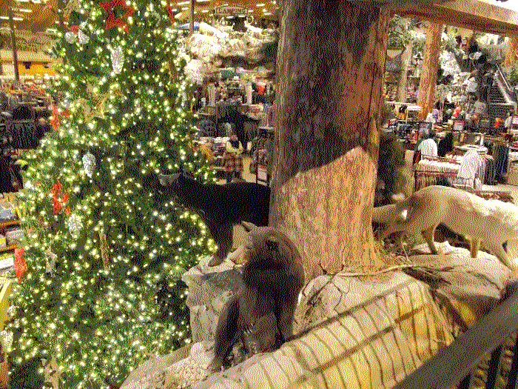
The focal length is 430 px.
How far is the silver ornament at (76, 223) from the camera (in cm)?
316.0
